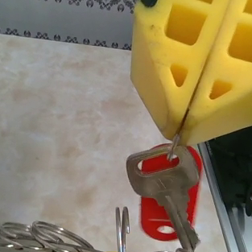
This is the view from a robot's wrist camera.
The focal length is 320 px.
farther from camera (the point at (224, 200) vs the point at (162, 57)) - the point at (224, 200)
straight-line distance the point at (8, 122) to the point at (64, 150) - 0.086 metres
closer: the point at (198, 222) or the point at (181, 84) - the point at (181, 84)
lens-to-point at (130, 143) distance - 0.418 metres
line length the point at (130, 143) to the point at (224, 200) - 0.136 metres
